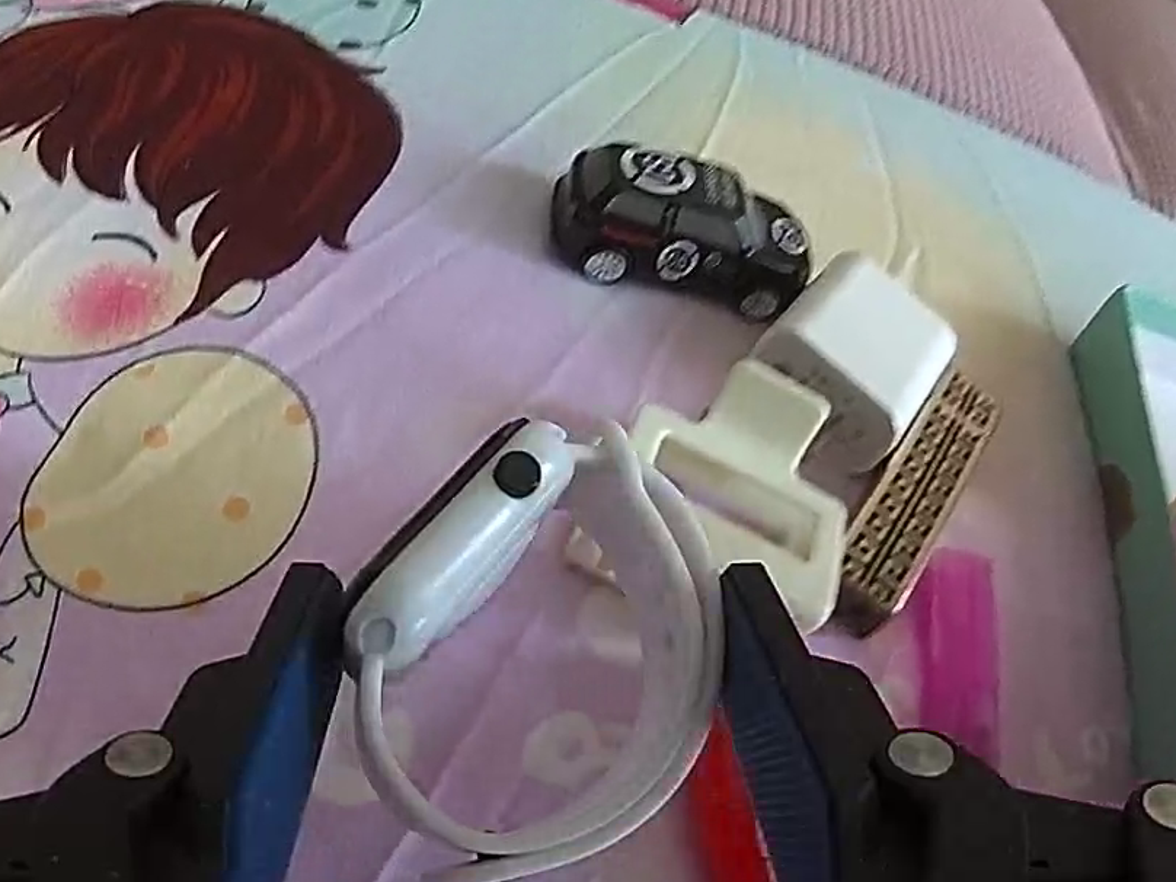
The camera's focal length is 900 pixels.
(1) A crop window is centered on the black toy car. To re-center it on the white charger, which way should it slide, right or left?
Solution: Right.
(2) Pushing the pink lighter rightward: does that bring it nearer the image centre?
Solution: No.
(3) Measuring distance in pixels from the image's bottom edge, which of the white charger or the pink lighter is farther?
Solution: The white charger.
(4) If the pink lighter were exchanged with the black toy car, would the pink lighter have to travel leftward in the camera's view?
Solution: Yes.
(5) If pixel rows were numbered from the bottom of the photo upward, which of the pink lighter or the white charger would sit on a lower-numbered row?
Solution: The pink lighter.
